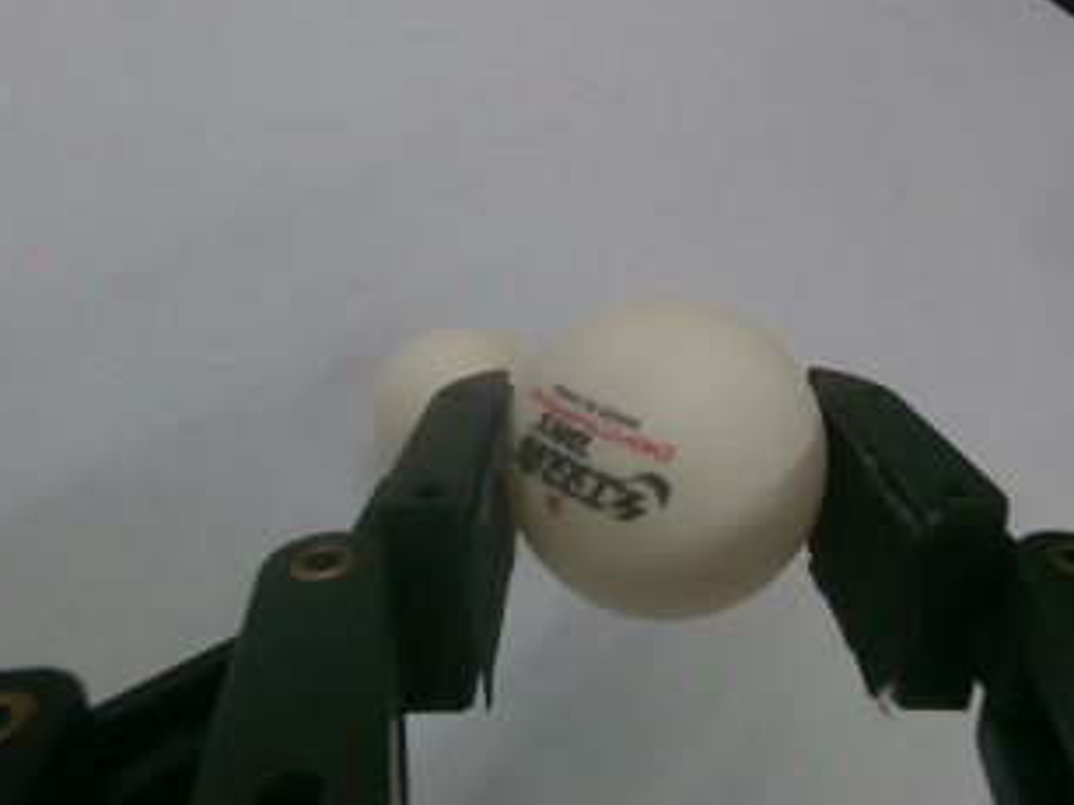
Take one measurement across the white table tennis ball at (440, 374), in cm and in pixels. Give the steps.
True size ≈ 3.2 cm
Edge pixels: (380, 413), (501, 336)
Size in the image = sqrt((501 - 380)^2 + (413 - 336)^2) = 143 px
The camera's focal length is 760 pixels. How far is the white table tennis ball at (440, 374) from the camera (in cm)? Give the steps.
Depth = focal length * true size / size in the image = 760 * 3.2 / 143 = 17.0 cm
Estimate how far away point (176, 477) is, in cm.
17.7
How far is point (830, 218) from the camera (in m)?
0.288
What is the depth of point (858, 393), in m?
0.082
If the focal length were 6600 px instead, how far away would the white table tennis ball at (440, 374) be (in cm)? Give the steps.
Depth = focal length * true size / size in the image = 6600 * 3.2 / 143 = 147.7 cm
